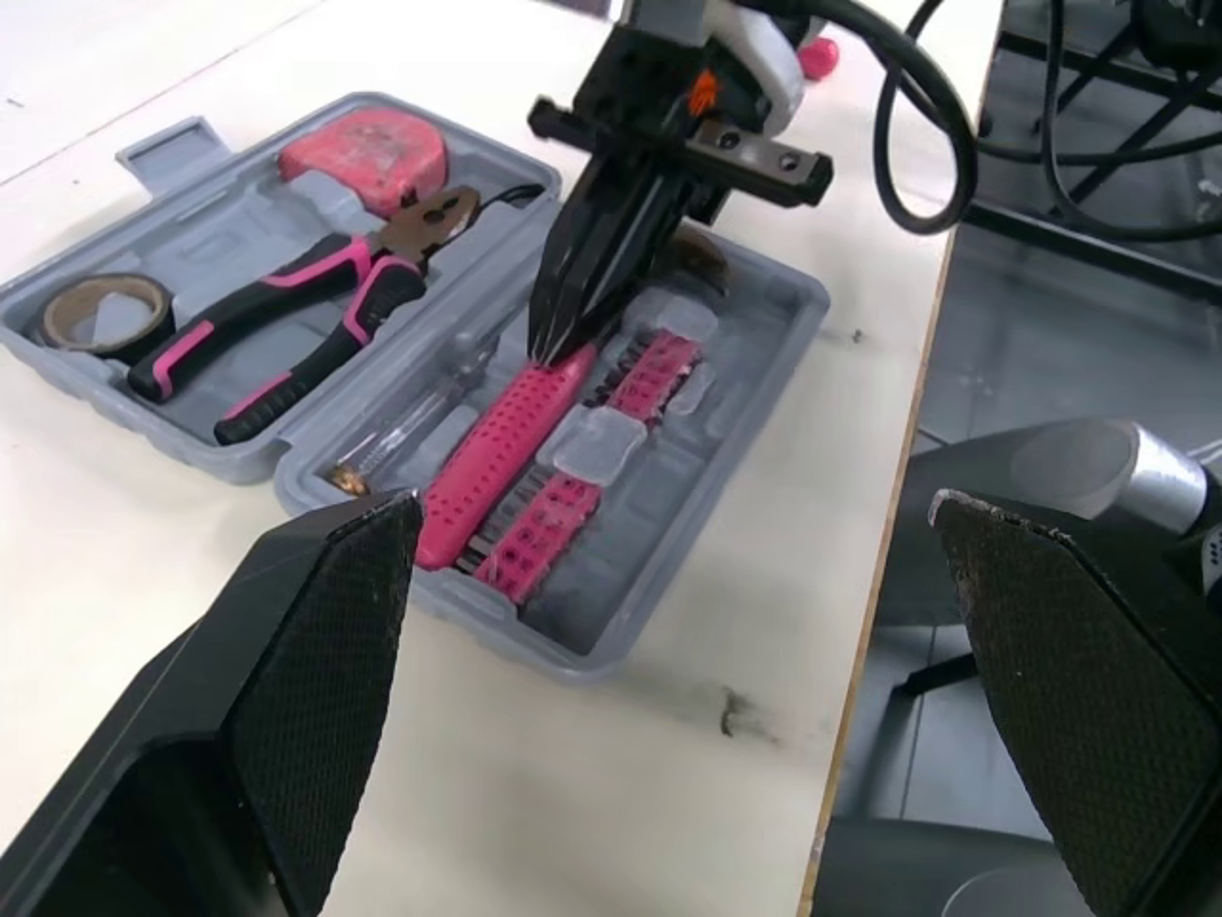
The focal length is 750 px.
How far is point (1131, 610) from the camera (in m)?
0.066
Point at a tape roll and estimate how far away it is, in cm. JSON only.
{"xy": [79, 300], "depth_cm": 26.5}
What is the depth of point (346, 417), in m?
0.241
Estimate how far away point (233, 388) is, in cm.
25.2
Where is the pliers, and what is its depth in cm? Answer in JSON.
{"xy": [384, 262], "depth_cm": 28.6}
